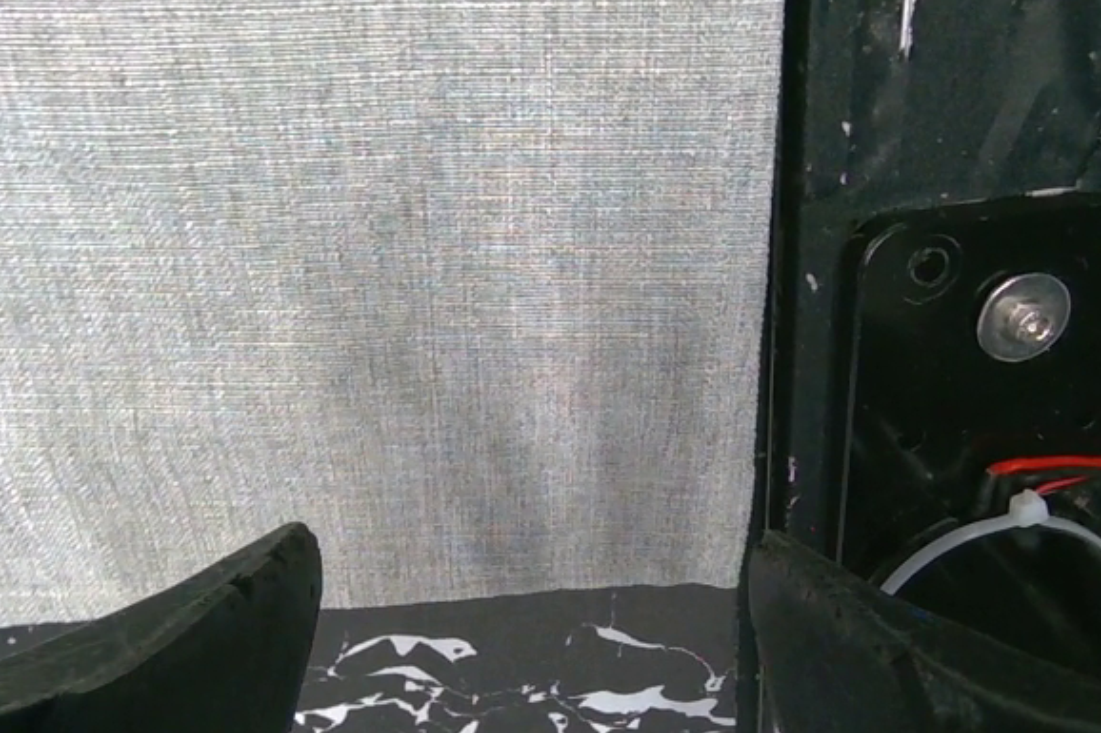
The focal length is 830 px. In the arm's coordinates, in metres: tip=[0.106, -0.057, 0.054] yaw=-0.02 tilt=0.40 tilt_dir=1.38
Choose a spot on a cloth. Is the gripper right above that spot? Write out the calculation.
Cloth: pixel (237, 256)
Where the gripper would land: (520, 434)
Gap right in the picture ≈ -0.057 m
Gap up in the picture ≈ 0.042 m
Picture right, in the arm's axes = (cos(yaw), sin(yaw)) = (cos(-0.02), sin(-0.02)) = (1.000, -0.020)
Picture up, in the arm's axes = (-sin(yaw), cos(yaw)) = (0.020, 1.000)
Move = gap right × picture right + gap up × picture up = -0.057 × (1.000, -0.020) + 0.042 × (0.020, 1.000) = (-0.056, 0.043) m
Target = tip + move = (0.106, -0.057) + (-0.056, 0.043) = (0.050, -0.014) m
Distance to move = √((-0.056)² + 0.043²) = 0.071 m
Lined up (within 0.02 m)? 0.071 ≥ 0.02, so no
